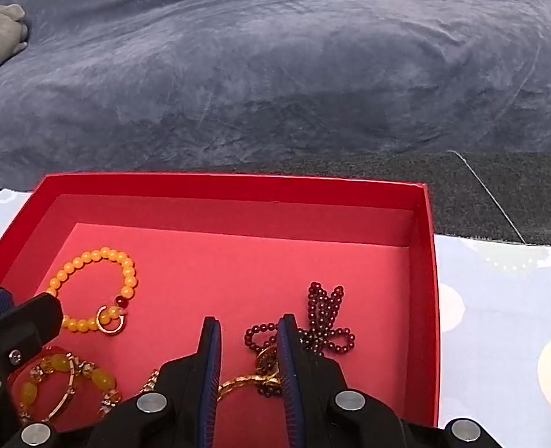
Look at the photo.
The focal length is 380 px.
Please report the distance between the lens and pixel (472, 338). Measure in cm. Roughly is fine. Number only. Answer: 17
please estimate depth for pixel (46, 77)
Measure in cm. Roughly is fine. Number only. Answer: 68
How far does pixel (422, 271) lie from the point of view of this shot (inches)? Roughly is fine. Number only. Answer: 6
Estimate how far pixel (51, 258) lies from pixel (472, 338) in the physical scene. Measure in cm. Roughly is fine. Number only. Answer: 27
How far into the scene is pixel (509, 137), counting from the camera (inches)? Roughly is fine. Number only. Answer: 26
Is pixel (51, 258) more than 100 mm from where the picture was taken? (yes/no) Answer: yes
